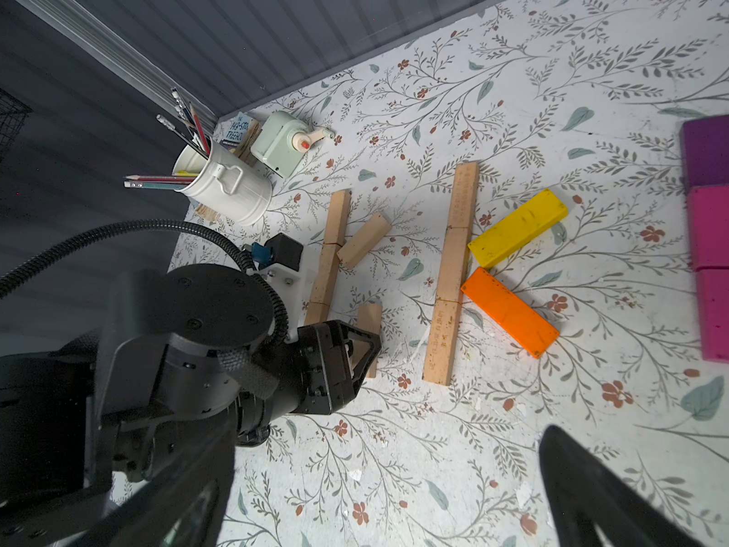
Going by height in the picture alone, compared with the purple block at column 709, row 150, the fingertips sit lower.
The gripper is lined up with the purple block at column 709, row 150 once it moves 25.5 centimetres right and 5.7 centimetres up.
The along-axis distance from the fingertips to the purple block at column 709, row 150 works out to 19.8 centimetres.
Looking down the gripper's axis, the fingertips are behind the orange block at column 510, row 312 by 17.1 centimetres.
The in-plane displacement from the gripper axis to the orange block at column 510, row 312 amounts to 10.9 centimetres right and 7.0 centimetres down.
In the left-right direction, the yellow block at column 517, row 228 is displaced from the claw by 12.3 centimetres right.
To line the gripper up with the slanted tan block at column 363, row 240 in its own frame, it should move 3.5 centimetres left and 5.7 centimetres down.
